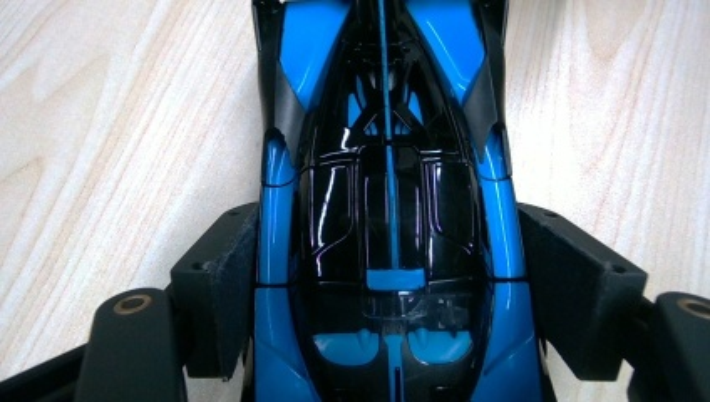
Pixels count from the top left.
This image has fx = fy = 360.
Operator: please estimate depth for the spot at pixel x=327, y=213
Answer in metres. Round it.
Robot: 0.08 metres.
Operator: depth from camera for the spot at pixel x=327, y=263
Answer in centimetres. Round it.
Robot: 7 centimetres.
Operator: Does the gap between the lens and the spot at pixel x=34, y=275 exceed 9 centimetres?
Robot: Yes.
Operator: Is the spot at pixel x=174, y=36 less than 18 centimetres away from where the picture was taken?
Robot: Yes.
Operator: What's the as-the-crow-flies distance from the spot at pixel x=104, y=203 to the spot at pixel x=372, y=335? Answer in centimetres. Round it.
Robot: 10 centimetres.
